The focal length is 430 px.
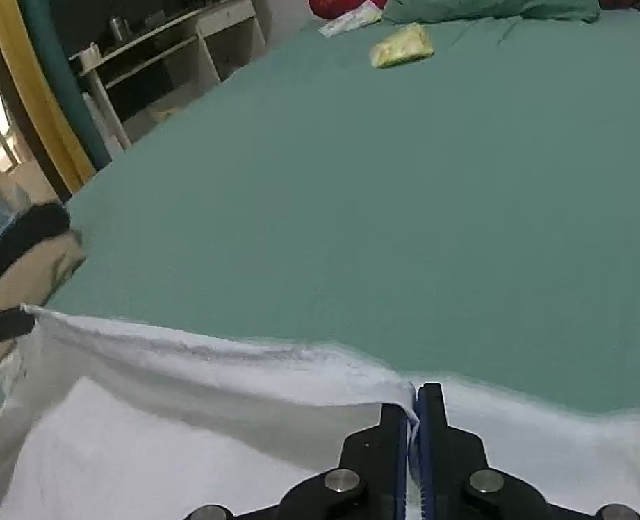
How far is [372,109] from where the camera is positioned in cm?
52.4

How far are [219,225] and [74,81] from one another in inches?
57.41

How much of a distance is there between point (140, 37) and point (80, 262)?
1319 mm

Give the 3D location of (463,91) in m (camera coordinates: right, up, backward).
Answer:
(0.170, 0.214, -0.483)

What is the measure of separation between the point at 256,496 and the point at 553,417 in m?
0.144

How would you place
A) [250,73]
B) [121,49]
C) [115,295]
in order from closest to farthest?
[115,295], [250,73], [121,49]

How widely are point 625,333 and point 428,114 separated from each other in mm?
348

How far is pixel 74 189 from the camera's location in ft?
5.115

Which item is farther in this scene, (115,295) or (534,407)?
(115,295)

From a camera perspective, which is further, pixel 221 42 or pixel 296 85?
pixel 221 42

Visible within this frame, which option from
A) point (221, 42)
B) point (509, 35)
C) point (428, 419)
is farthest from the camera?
point (221, 42)

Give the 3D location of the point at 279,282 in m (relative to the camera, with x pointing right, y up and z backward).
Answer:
(-0.030, -0.017, -0.315)

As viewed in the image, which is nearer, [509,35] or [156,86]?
[509,35]

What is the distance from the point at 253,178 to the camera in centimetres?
47.8

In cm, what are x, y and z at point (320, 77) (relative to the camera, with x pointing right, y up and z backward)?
(-1.1, 33.9, -74.5)

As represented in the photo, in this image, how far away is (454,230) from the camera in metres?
0.287

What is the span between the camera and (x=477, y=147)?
366 mm

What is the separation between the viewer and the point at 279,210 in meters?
0.399

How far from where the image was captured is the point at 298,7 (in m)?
1.769

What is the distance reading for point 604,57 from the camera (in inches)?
18.22

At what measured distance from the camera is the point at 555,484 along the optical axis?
0.137 m

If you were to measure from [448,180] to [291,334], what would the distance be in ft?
0.594

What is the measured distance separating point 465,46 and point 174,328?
0.644 meters
